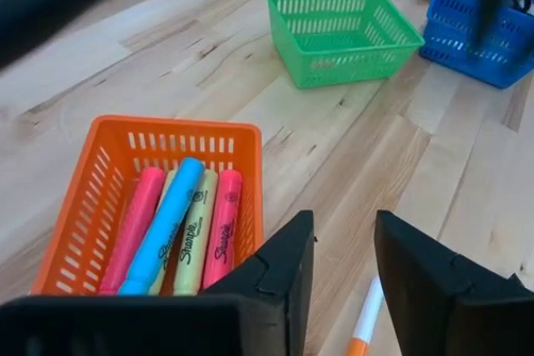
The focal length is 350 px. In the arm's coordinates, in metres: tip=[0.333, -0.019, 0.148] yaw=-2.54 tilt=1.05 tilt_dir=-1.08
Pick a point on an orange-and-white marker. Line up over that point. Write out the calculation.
Orange-and-white marker: at (368, 319)
Where the gripper would land: (286, 343)
Gap right in the picture ~ 0.057 m
Gap up in the picture ~ 0.017 m
Picture right, in the arm's axes = (cos(yaw), sin(yaw)) = (cos(-2.54), sin(-2.54)) = (-0.824, -0.566)
Picture up, in the arm's axes = (-sin(yaw), cos(yaw)) = (0.566, -0.824)
Move = gap right * picture right + gap up * picture up = 0.057 * (-0.824, -0.566) + 0.017 * (0.566, -0.824) = (-0.037, -0.046) m
Goal = tip + move = (0.333, -0.019) + (-0.037, -0.046) = (0.296, -0.065) m
Distance to move = sqrt((-0.037)**2 + (-0.046)**2) = 0.059 m
Already lined up (within 0.02 m)? 0.059 >= 0.02, so no
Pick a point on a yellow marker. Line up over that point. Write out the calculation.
Yellow marker: at (198, 219)
Where the gripper would land: (286, 343)
Gap right in the picture ~ -0.070 m
Gap up in the picture ~ 0.071 m
Picture right, in the arm's axes = (cos(yaw), sin(yaw)) = (cos(-2.54), sin(-2.54)) = (-0.824, -0.566)
Picture up, in the arm's axes = (-sin(yaw), cos(yaw)) = (0.566, -0.824)
Move = gap right * picture right + gap up * picture up = -0.070 * (-0.824, -0.566) + 0.071 * (0.566, -0.824) = (0.098, -0.019) m
Goal = tip + move = (0.333, -0.019) + (0.098, -0.019) = (0.431, -0.038) m
Distance to move = sqrt(0.098**2 + (-0.019)**2) = 0.100 m
Already lined up (within 0.02 m)? 0.100 >= 0.02, so no
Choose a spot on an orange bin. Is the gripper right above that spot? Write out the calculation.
Orange bin: at (132, 143)
Where the gripper would land: (286, 343)
Gap right in the picture ~ -0.125 m
Gap up in the picture ~ 0.116 m
Picture right, in the arm's axes = (cos(yaw), sin(yaw)) = (cos(-2.54), sin(-2.54)) = (-0.824, -0.566)
Picture up, in the arm's axes = (-sin(yaw), cos(yaw)) = (0.566, -0.824)
Move = gap right * picture right + gap up * picture up = -0.125 * (-0.824, -0.566) + 0.116 * (0.566, -0.824) = (0.169, -0.025) m
Goal = tip + move = (0.333, -0.019) + (0.169, -0.025) = (0.502, -0.044) m
Distance to move = sqrt(0.169**2 + (-0.025)**2) = 0.171 m
Lined up (within 0.02 m)? 0.171 >= 0.02, so no
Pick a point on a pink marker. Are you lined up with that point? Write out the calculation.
Pink marker: at (153, 175)
Where the gripper would land: (286, 343)
Gap right in the picture ~ -0.109 m
Gap up in the picture ~ 0.103 m
Picture right, in the arm's axes = (cos(yaw), sin(yaw)) = (cos(-2.54), sin(-2.54)) = (-0.824, -0.566)
Picture up, in the arm's axes = (-sin(yaw), cos(yaw)) = (0.566, -0.824)
Move = gap right * picture right + gap up * picture up = -0.109 * (-0.824, -0.566) + 0.103 * (0.566, -0.824) = (0.148, -0.023) m
Goal = tip + move = (0.333, -0.019) + (0.148, -0.023) = (0.481, -0.042) m
Distance to move = sqrt(0.148**2 + (-0.023)**2) = 0.150 m
Lined up (within 0.02 m)? 0.150 >= 0.02, so no
